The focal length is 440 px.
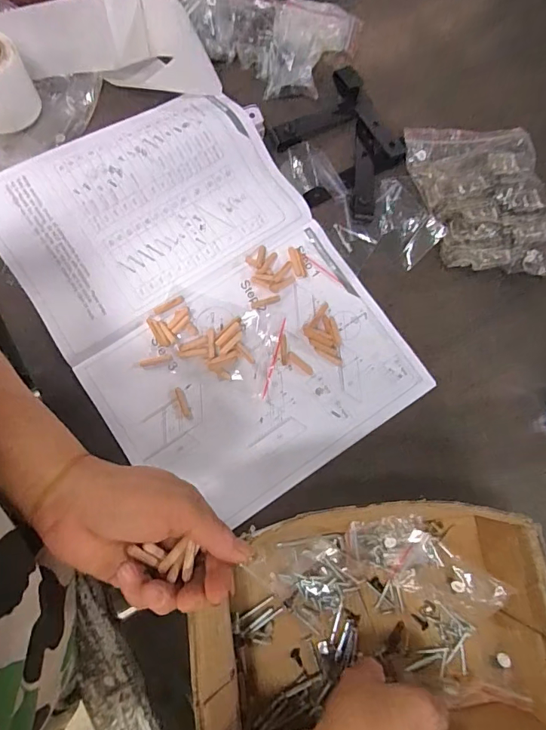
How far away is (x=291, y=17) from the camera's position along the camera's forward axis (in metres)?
0.499

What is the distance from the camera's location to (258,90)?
492mm

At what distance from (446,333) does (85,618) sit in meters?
0.431

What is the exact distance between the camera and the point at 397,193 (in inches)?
18.50

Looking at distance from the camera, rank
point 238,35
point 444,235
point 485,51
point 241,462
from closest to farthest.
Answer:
point 241,462 < point 444,235 < point 238,35 < point 485,51

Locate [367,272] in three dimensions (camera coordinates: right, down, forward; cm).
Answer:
(9.8, -9.5, 45.6)

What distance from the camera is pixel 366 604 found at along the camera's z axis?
383 millimetres

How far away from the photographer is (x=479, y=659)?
388 mm

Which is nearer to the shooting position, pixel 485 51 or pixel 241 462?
pixel 241 462

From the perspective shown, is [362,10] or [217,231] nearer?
[217,231]

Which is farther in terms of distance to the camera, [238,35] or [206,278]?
[238,35]

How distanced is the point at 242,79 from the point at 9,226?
297 millimetres

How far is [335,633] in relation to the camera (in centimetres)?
37.6

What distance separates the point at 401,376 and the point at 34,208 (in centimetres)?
39.7

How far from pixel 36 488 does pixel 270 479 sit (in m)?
0.214

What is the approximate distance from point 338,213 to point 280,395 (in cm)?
20.3

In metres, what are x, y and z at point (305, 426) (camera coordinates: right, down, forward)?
(0.031, 0.059, 0.416)

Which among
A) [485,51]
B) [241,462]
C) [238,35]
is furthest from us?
[485,51]

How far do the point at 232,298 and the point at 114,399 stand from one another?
0.150 metres

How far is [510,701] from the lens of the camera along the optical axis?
0.359 metres

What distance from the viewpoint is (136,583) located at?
246 mm

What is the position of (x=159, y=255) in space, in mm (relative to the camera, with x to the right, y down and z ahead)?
(-115, -110, 435)

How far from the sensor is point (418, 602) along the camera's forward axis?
0.385 meters
